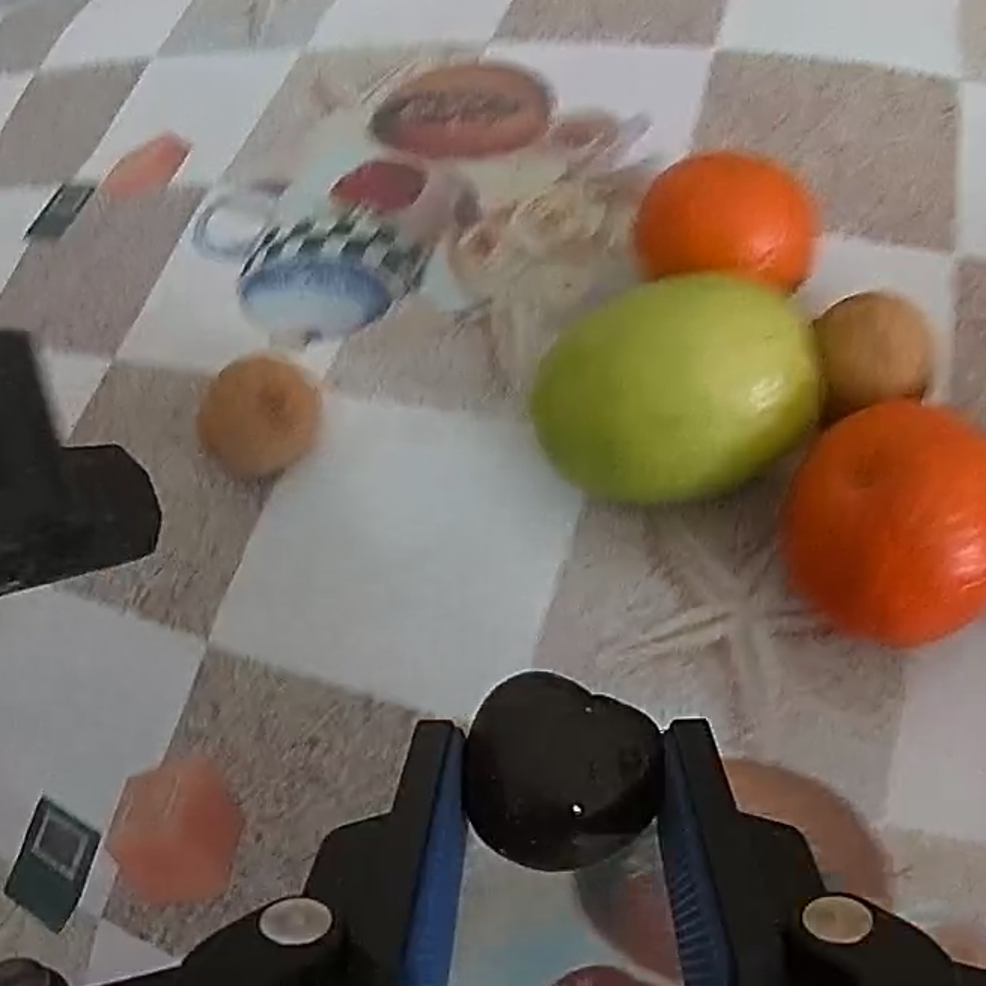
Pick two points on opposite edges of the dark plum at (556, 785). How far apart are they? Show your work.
True size ≈ 2.4 cm
Edge pixels: (522, 865), (596, 694)
Size in pixels = √((596 − 522)² + (865 − 694)²) = 186 px
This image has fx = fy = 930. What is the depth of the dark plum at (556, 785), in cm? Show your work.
Depth = focal length × true size / size in pixels = 930 × 2.4 / 186 = 12.0 cm
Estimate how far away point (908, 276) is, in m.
0.183
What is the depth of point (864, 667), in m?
0.151
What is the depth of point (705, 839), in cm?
9.3
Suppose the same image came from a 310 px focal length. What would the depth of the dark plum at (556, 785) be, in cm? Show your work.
Depth = focal length × true size / size in pixels = 310 × 2.4 / 186 = 4.0 cm
